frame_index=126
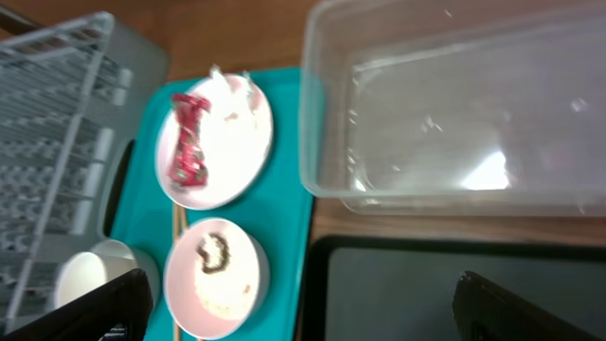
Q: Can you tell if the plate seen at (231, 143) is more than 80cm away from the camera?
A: No.
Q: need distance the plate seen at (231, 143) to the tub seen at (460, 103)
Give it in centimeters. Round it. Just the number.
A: 27
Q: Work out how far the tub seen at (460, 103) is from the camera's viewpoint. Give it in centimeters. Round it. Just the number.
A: 31
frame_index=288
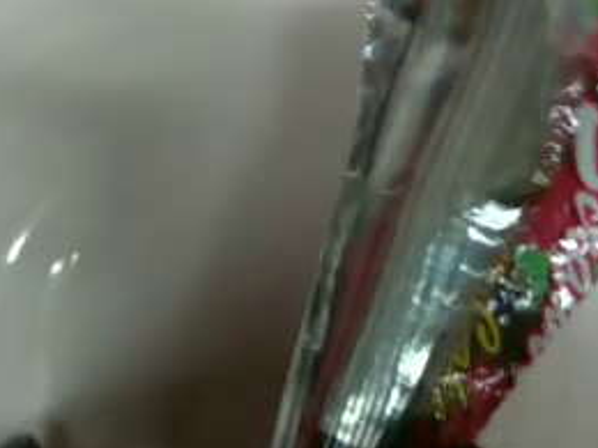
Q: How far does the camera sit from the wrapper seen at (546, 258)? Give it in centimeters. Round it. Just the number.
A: 8
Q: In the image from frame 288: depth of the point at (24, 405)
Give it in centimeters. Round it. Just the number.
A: 10
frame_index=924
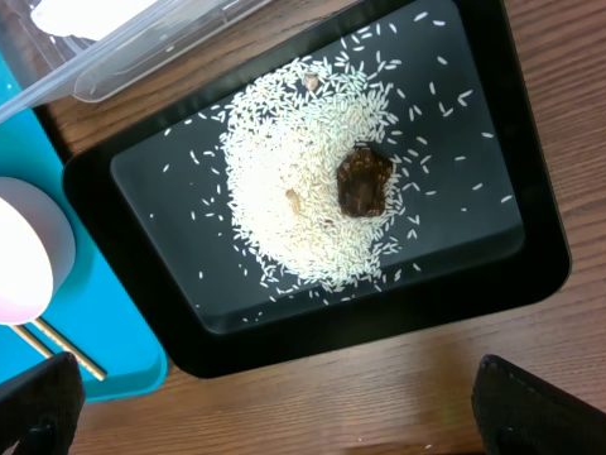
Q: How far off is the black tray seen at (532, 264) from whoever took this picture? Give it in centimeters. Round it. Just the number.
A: 26
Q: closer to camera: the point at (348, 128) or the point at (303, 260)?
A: point at (348, 128)
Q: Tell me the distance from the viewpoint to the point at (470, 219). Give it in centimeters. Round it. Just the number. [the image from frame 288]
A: 8
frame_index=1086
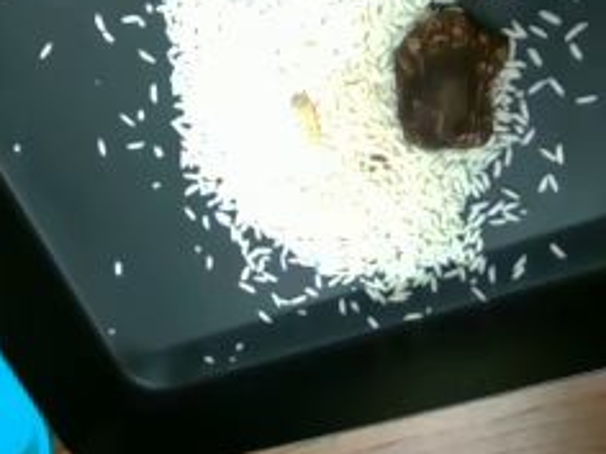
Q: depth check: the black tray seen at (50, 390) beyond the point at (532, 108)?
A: Yes.
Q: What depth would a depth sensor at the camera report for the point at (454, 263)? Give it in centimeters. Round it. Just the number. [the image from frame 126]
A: 28
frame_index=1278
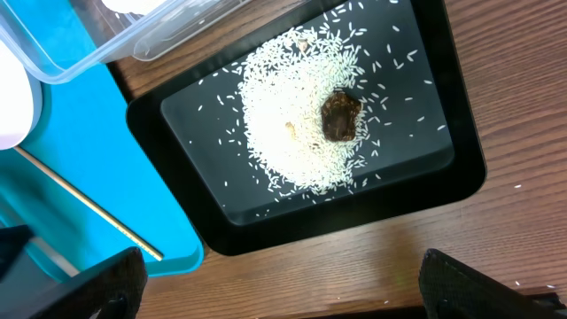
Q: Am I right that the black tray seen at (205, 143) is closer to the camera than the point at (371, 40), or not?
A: No.
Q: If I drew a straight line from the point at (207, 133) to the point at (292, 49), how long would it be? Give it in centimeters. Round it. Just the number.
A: 12
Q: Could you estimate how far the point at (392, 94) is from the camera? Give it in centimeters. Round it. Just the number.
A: 24
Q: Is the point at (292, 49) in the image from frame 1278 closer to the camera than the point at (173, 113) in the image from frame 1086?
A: Yes.
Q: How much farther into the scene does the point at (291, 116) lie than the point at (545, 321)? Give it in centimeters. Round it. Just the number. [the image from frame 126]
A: 34
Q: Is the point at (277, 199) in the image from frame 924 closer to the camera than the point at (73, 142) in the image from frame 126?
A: Yes.
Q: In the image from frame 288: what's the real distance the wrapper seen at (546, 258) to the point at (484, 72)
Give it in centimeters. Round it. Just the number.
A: 2
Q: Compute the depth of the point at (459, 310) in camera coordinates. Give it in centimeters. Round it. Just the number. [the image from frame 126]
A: 9
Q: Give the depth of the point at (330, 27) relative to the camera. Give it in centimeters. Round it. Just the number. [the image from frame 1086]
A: 26
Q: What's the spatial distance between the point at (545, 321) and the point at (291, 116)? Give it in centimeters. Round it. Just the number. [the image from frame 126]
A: 36
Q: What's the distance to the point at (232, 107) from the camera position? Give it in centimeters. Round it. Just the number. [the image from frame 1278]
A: 28
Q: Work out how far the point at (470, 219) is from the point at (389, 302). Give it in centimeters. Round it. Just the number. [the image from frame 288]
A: 1
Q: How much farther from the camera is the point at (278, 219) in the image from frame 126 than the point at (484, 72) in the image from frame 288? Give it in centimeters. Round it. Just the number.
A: 29
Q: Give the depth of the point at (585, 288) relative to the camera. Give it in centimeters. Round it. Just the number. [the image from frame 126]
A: 24
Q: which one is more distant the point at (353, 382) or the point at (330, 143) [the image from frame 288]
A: point at (330, 143)
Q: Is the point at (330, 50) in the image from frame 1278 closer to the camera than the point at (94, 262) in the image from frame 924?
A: Yes.
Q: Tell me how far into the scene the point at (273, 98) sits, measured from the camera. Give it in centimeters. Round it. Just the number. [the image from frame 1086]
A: 27
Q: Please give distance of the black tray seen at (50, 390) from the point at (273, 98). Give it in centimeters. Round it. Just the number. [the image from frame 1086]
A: 14
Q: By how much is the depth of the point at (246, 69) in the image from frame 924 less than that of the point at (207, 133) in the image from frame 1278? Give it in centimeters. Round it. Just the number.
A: 5
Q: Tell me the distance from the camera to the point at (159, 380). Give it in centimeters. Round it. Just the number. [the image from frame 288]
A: 10
